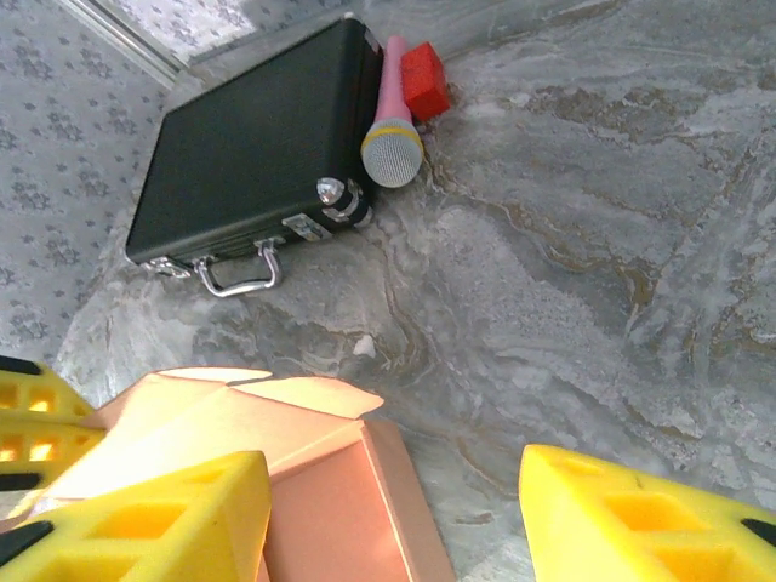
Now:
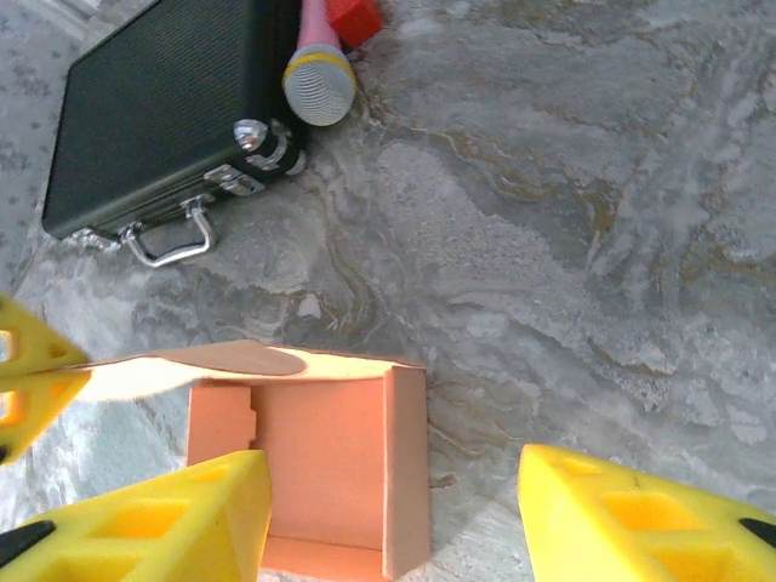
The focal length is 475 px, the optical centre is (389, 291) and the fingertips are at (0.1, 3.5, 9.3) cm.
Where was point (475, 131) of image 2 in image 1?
[529, 206]
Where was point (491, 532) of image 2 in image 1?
[524, 570]
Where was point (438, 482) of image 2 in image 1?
[476, 519]
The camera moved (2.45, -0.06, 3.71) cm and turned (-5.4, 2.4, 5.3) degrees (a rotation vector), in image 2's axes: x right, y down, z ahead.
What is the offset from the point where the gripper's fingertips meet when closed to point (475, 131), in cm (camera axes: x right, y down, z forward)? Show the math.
Same point in image 1: (529, 206)
Lens distortion: small
Corrected for the turn = (529, 206) rotated by (5.4, -2.4, -5.3) degrees = (500, 148)
Disparity in x = 500 − 475 = 25 px
Pixels from centre = 500 − 389 = 111 px
Depth = (focal length × move right − pixels from centre × move ahead) ÷ disparity = (475 × 2.45 − 111 × 3.71) ÷ 25 = (1163.75 − 411.81) ÷ 25 = 751.94 ÷ 25 = 30.1 cm
Right of the camera = (x − centre x) × depth ÷ focal length = (475 − 389) × 30.1 ÷ 475 = 5.4 cm
Down from the camera = (y − centre y) × depth ÷ focal length = (131 − 291) × 30.1 ÷ 475 = -10.1 cm
Offset = (right, down, depth) − fingertips = (5.4, -10.1, 30.1) − (0.1, 3.5, 9.3) = (5.3, -13.6, 20.8) cm
Is that point where the fingertips would close? no
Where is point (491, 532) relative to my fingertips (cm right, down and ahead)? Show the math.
Same point in image 1: (524, 570)
Lens distortion: small
Corrected for the turn = (524, 570) rotated by (5.4, -2.4, -5.3) degrees = (519, 498)
Disparity in y = 498 − 532 = -34 px
Pixels from centre = 498 − 291 = 207 px
Depth = (focal length × move down − pixels from centre × move ahead) ÷ disparity = (475 × (-0.06) − 207 × 3.71) ÷ (-34) = (-28.5 − 767.97) ÷ (-34) = -796.47 ÷ (-34) = 23.4 cm
Right of the camera = (x − centre x) × depth ÷ focal length = (491 − 389) × 23.4 ÷ 475 = 5.0 cm
Down from the camera = (y − centre y) × depth ÷ focal length = (532 − 291) × 23.4 ÷ 475 = 11.9 cm
Offset = (right, down, depth) − fingertips = (5.0, 11.9, 23.4) − (0.1, 3.5, 9.3) = (4.9, 8.4, 14.1) cm
Is that point where the fingertips would close? no
